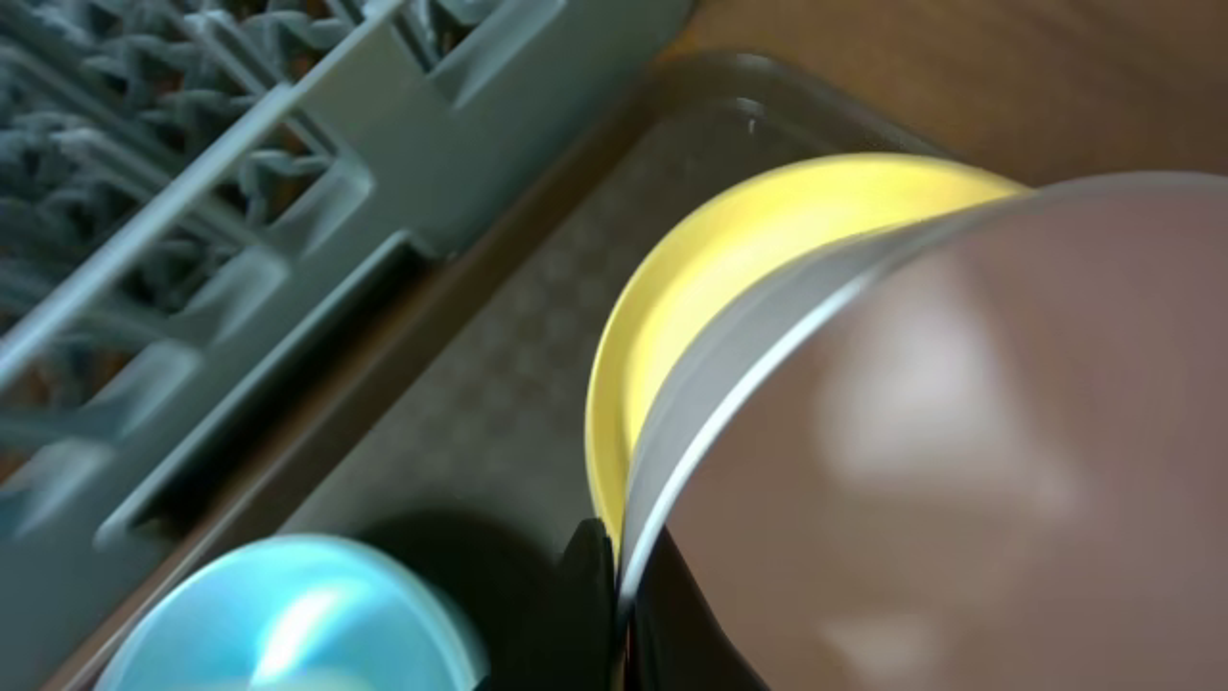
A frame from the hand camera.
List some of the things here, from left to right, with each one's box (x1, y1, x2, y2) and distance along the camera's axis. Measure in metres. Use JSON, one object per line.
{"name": "gray dish rack", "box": [0, 0, 689, 689], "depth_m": 0.164}
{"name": "dark brown tray", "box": [46, 54, 942, 689], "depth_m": 0.238}
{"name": "light blue cup", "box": [98, 536, 487, 691], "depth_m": 0.214}
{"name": "yellow plate", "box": [585, 154, 1025, 551], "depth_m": 0.228}

